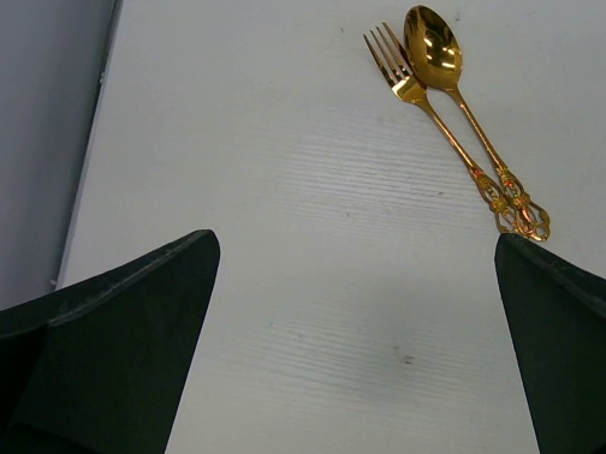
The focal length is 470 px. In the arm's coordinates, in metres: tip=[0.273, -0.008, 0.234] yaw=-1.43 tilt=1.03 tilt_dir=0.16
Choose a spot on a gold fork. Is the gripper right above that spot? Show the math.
Gold fork: pixel (398, 75)
Spot straight below the gripper: (376, 251)
Gap right in the image ~ 0.018 m
Gap up in the image ~ 0.140 m
Image right, in the arm's axes = (cos(yaw), sin(yaw)) = (cos(-1.43), sin(-1.43)) = (0.140, -0.990)
Image up, in the arm's axes = (-sin(yaw), cos(yaw)) = (0.990, 0.140)
Move = gap right * image right + gap up * image up = 0.018 * (0.140, -0.990) + 0.140 * (0.990, 0.140) = (0.141, 0.002) m
Goal = tip + move = (0.273, -0.008) + (0.141, 0.002) = (0.414, -0.006) m
Length of the move = sqrt(0.141**2 + 0.002**2) = 0.141 m
Lined up (within 0.02 m)? 0.141 >= 0.02, so no
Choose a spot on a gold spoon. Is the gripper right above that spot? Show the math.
Gold spoon: pixel (433, 48)
Spot straight below the gripper: (376, 251)
Gap right in the image ~ 0.044 m
Gap up in the image ~ 0.152 m
Image right, in the arm's axes = (cos(yaw), sin(yaw)) = (cos(-1.43), sin(-1.43)) = (0.140, -0.990)
Image up, in the arm's axes = (-sin(yaw), cos(yaw)) = (0.990, 0.140)
Move = gap right * image right + gap up * image up = 0.044 * (0.140, -0.990) + 0.152 * (0.990, 0.140) = (0.157, -0.022) m
Goal = tip + move = (0.273, -0.008) + (0.157, -0.022) = (0.430, -0.030) m
Length of the move = sqrt(0.157**2 + (-0.022)**2) = 0.159 m
Lined up (within 0.02 m)? 0.159 >= 0.02, so no
